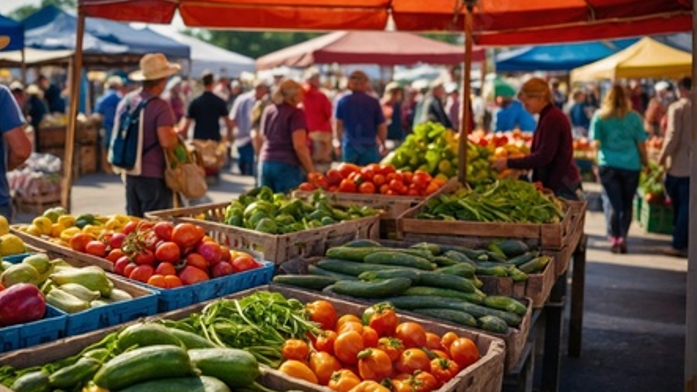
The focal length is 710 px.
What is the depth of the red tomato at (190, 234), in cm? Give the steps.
Edges: (171, 235), (205, 235)
True span ≈ 17.1 cm
Apparent span = 205 - 171 = 34 px
Distance from the camera = focal length · true span / apparent span = 710 · 17.1 / 34 = 357.1 cm
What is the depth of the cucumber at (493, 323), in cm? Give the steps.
Edges: (478, 320), (508, 327)
True span ≈ 13.4 cm
Apparent span = √((508 - 478)² + (327 - 320)²) = 31 px
Distance from the camera = focal length · true span / apparent span = 710 · 13.4 / 31 = 306.9 cm
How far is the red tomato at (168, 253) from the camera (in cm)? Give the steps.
Edges: (154, 252), (181, 252)
True span ≈ 12.9 cm
Apparent span = 181 - 154 = 27 px
Distance from the camera = focal length · true span / apparent span = 710 · 12.9 / 27 = 339.2 cm
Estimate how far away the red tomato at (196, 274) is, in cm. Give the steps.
Edges: (178, 275), (208, 275)
True span ≈ 14.5 cm
Apparent span = 208 - 178 = 30 px
Distance from the camera = focal length · true span / apparent span = 710 · 14.5 / 30 = 343.2 cm
